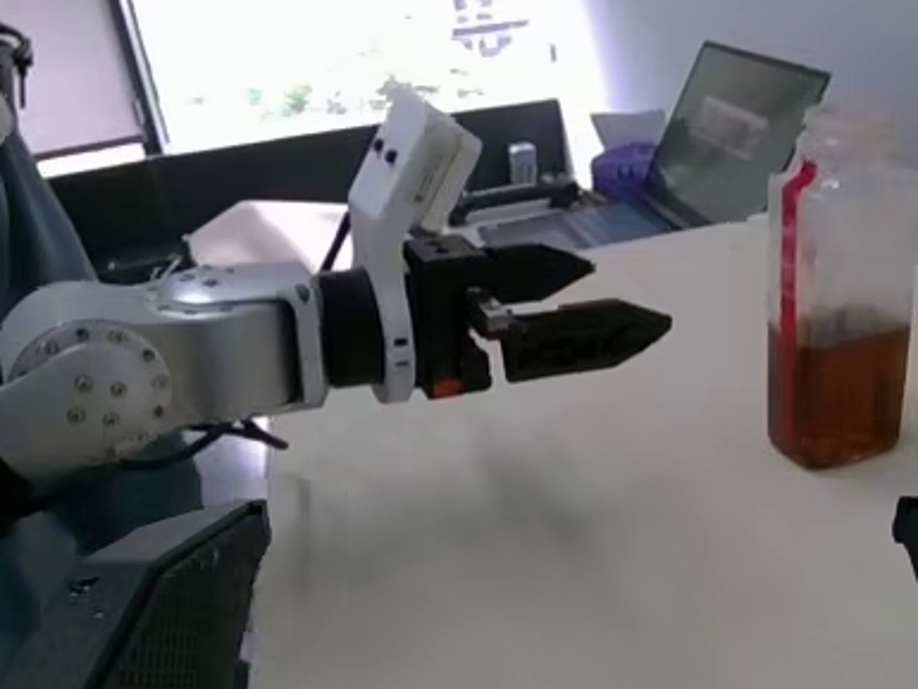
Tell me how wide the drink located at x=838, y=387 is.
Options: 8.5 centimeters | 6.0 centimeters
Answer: 6.0 centimeters
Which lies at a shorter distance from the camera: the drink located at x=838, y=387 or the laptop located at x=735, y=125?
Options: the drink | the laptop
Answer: the drink
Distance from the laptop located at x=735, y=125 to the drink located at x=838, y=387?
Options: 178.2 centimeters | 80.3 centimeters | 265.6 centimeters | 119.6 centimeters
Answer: 80.3 centimeters
